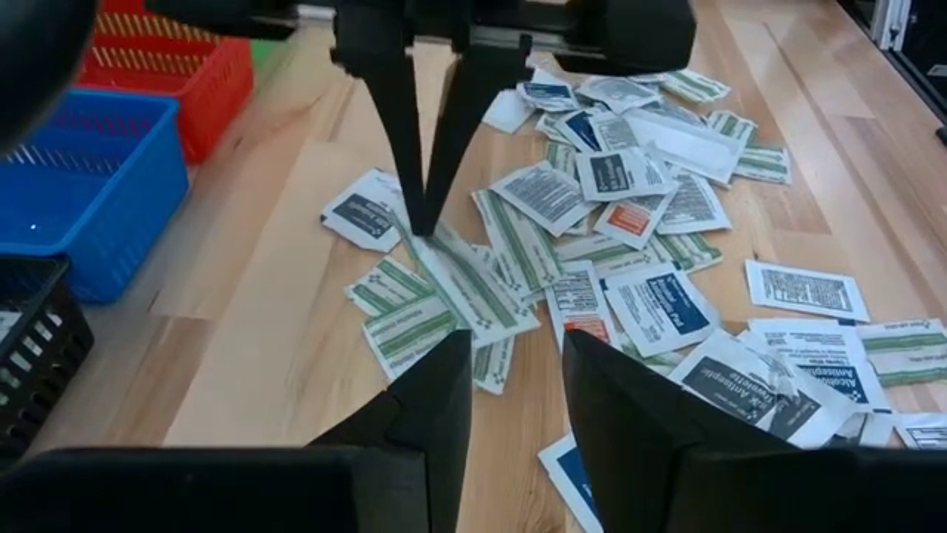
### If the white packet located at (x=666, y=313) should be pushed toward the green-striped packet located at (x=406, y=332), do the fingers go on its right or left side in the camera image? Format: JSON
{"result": "right"}

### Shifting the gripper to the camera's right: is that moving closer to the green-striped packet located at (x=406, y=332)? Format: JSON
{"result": "no"}

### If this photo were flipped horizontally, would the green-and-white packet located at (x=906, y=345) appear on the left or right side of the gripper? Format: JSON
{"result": "left"}

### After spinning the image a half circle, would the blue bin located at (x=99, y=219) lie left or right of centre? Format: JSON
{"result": "right"}

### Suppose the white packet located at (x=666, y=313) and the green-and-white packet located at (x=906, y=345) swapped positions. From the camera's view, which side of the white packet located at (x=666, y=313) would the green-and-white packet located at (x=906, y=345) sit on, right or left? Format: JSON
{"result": "left"}

